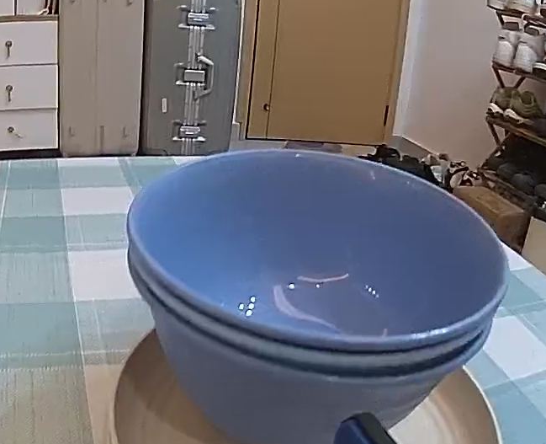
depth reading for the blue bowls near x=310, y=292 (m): 0.4
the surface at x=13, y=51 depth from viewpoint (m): 2.1
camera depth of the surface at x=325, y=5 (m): 3.2
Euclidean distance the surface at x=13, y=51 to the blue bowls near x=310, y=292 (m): 2.2
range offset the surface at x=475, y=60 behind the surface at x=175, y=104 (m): 0.6
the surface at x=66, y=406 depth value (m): 0.3
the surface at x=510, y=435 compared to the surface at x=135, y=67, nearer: surface at x=510, y=435
